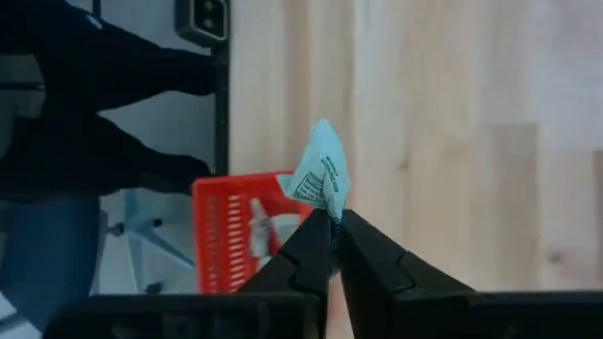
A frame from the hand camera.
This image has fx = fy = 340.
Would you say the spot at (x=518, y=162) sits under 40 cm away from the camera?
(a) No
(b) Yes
b
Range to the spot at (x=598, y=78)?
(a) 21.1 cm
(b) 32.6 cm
a
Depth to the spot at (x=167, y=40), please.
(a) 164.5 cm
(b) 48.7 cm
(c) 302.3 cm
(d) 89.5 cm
a
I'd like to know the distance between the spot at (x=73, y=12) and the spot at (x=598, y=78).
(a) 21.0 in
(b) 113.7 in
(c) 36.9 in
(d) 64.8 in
c
